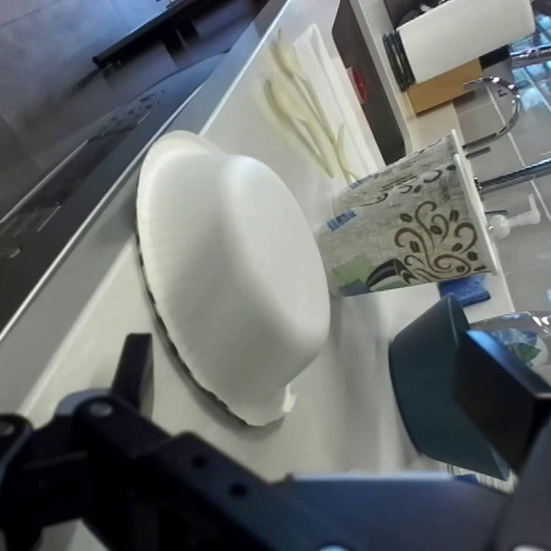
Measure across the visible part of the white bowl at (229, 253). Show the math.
Actual size ≈ 15.2 cm
Edge pixels: (191, 133), (279, 418)
Apparent size = sqrt((279 - 191)^2 + (418 - 133)^2) = 298 px
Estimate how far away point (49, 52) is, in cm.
154.1
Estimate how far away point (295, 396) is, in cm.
30.2
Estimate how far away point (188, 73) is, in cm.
53.2
